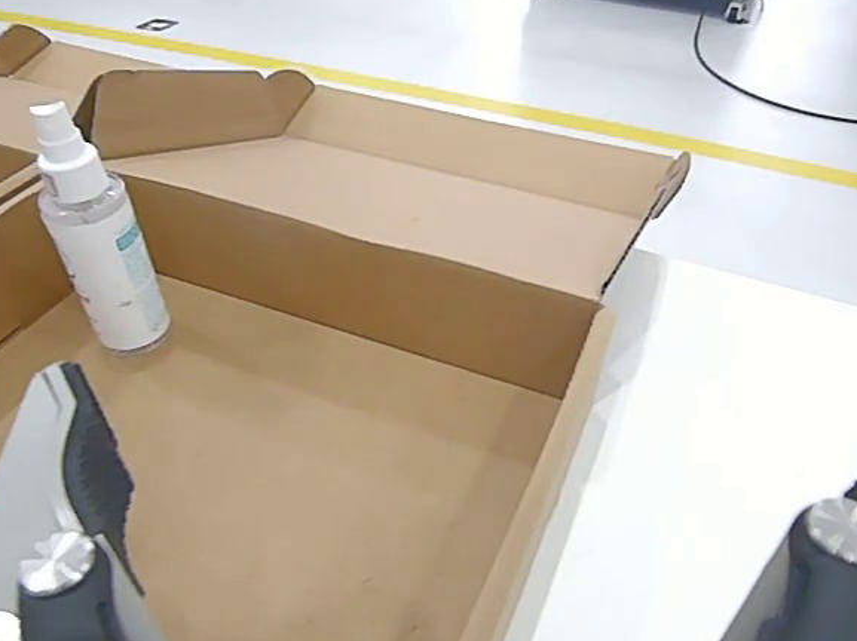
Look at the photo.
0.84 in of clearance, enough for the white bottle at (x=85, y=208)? Nope
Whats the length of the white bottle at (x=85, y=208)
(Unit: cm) Approximately 13.3 cm
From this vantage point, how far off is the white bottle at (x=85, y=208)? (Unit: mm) Approximately 328 mm
